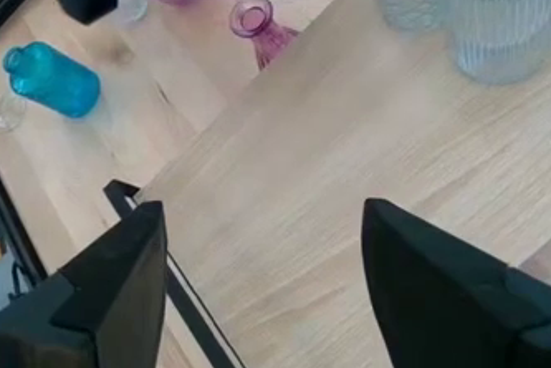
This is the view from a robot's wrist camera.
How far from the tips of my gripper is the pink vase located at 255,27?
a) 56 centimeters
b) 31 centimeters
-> b
